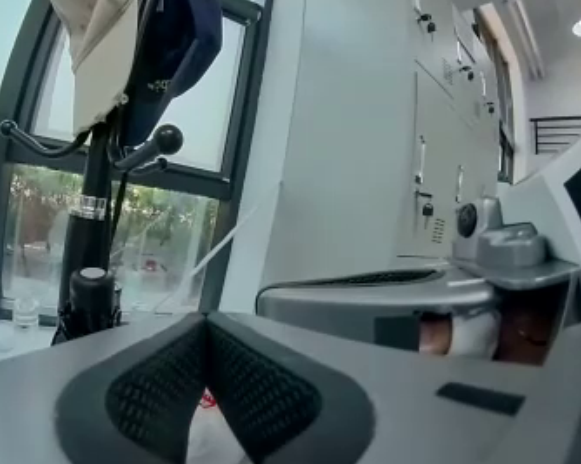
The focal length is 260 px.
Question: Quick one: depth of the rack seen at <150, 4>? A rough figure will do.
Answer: 19 centimeters.

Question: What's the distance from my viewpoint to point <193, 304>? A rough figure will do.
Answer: 114 centimeters.

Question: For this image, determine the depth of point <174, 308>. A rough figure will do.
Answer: 108 centimeters.

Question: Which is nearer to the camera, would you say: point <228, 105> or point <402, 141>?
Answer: Point <402, 141>.

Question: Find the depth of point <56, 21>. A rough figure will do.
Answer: 48 centimeters.

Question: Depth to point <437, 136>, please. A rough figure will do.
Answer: 63 centimeters.

